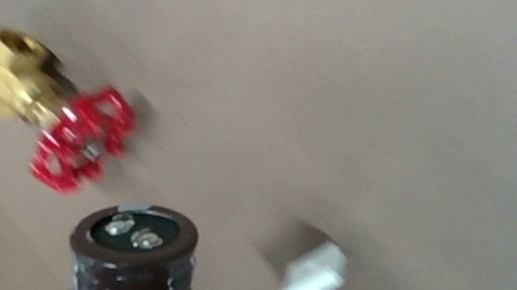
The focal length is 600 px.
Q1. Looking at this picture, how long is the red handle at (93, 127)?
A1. around 4.8 cm

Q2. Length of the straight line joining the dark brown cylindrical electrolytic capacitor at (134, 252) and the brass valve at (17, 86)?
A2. I get 14.9 cm.

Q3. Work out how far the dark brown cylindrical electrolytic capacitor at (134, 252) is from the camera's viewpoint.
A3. The depth is 13.3 cm.

